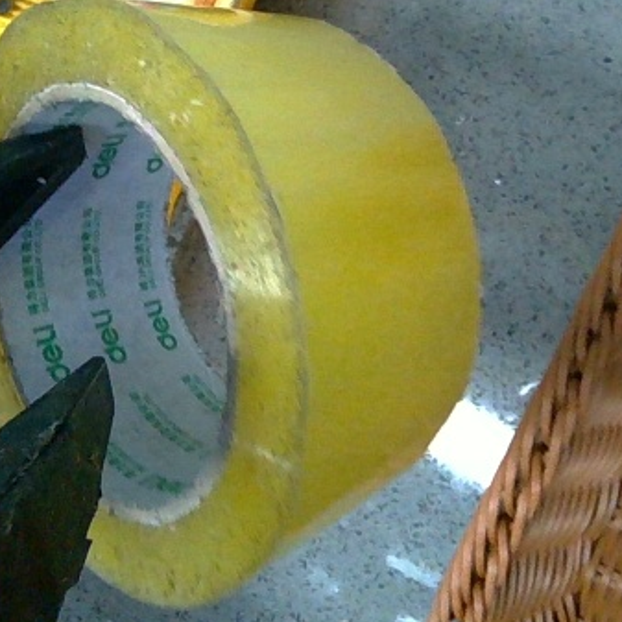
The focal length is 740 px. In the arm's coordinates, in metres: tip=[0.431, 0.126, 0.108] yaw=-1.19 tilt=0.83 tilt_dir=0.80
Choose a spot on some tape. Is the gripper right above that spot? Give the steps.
Tape: pixel (301, 224)
Where the gripper would land: (443, 379)
Offset right in the picture ≈ -0.012 m
Offset up in the picture ≈ 0.021 m
Picture right, in the arm's axes = (cos(yaw), sin(yaw)) = (cos(-1.19), sin(-1.19)) = (0.372, -0.928)
Picture up, in the arm's axes = (-sin(yaw), cos(yaw)) = (0.928, 0.372)
Move = offset right × picture right + offset up × picture up = -0.012 × (0.372, -0.928) + 0.021 × (0.928, 0.372) = (0.015, 0.019) m
Goal = tip + move = (0.431, 0.126) + (0.015, 0.019) = (0.446, 0.145) m
Distance to move = √(0.015² + 0.019²) = 0.024 m
Lined up (within 0.02 m)? 0.024 ≥ 0.02, so no
